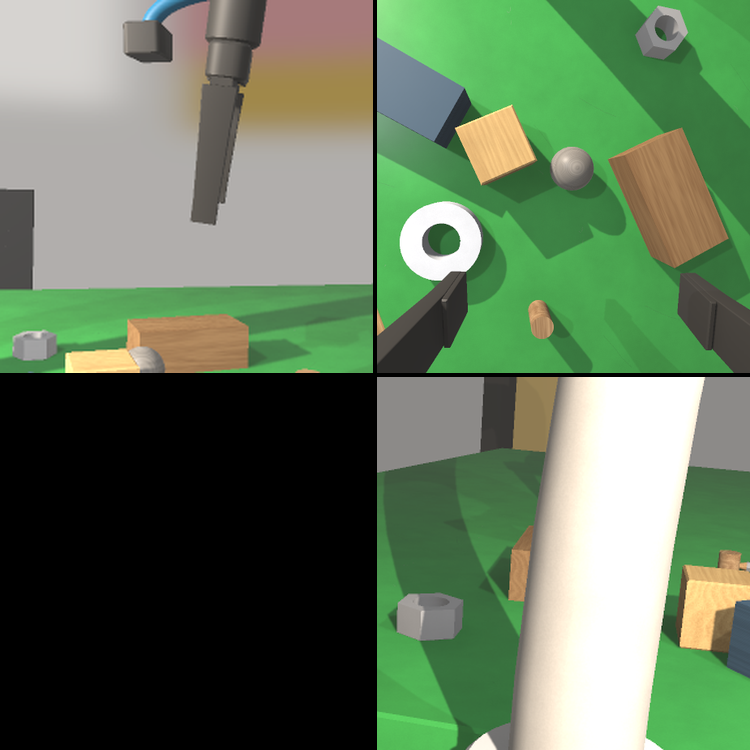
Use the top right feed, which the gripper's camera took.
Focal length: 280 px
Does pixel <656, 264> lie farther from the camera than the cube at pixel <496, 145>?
Yep
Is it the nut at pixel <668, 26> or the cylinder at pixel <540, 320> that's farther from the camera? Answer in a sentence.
Given the nut at pixel <668, 26> and the cylinder at pixel <540, 320>, the farther one from the lens is the nut.
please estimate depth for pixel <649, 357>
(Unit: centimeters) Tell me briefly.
The distance between the lens and pixel <649, 357> is 29.5 centimeters.
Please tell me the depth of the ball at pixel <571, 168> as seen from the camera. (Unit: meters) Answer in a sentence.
The distance from the camera to the ball at pixel <571, 168> is 0.237 meters.
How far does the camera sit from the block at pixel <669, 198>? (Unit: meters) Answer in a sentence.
Looking through the camera, the block at pixel <669, 198> is about 0.253 meters away.
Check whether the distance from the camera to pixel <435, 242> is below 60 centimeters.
Yep
